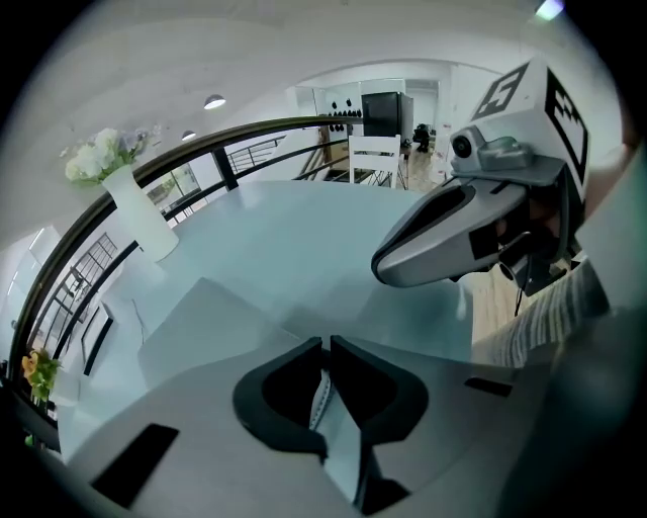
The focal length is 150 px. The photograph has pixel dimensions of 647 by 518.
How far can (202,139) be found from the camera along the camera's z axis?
44.4 centimetres

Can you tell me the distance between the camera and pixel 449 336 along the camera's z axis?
10.8cm

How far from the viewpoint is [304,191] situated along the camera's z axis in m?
0.398

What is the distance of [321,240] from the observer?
0.229 metres

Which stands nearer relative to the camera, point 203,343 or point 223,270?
point 203,343

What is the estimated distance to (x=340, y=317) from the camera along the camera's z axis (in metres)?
0.141

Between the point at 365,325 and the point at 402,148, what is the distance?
154.0 cm

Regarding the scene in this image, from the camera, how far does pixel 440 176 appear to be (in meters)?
2.176

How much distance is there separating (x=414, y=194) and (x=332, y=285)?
1.043 feet

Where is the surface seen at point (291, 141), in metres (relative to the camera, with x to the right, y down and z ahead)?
(-0.582, -2.165, 2.328)

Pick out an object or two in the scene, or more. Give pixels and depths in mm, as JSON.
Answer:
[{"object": "notebook", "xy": [201, 325], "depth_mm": 134}]

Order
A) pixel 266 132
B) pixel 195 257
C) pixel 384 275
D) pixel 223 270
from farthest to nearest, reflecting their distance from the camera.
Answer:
pixel 266 132
pixel 195 257
pixel 223 270
pixel 384 275

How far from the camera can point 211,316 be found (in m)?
0.142

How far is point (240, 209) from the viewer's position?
38.0cm

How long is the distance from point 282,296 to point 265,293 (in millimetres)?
23

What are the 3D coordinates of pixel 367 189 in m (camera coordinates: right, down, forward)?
(0.112, -0.181, 0.363)

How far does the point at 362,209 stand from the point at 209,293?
0.288 meters
